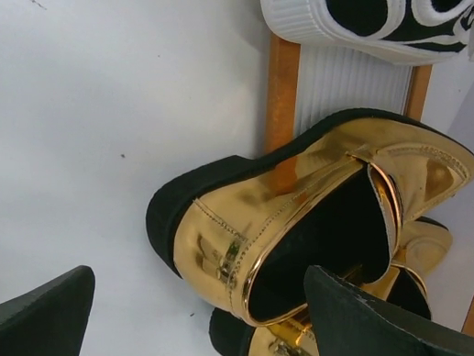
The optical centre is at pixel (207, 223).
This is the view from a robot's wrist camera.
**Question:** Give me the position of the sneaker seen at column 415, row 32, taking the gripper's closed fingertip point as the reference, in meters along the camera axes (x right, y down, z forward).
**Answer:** [0.120, -0.126, 0.049]

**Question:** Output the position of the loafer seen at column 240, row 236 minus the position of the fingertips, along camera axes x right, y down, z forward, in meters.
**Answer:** [0.021, -0.013, 0.041]

